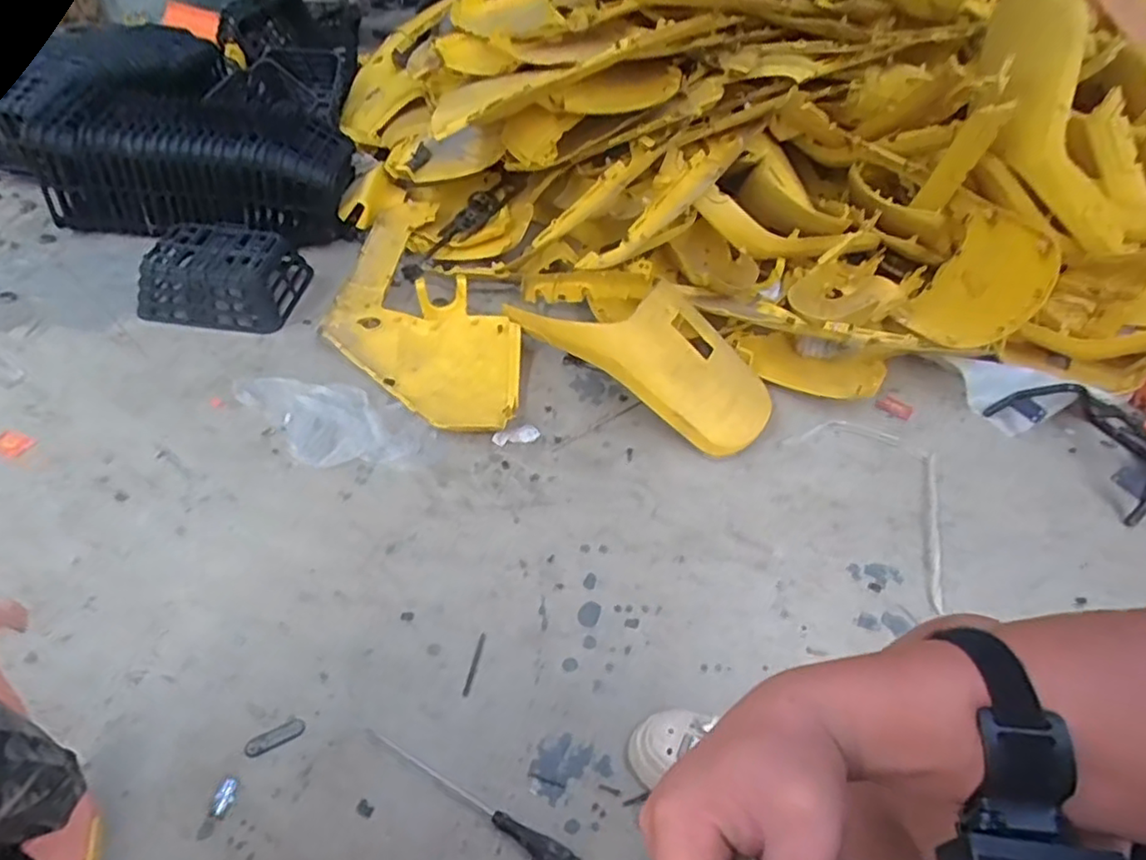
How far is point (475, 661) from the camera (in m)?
0.916
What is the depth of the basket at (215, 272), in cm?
144.7
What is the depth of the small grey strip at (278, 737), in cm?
83.6
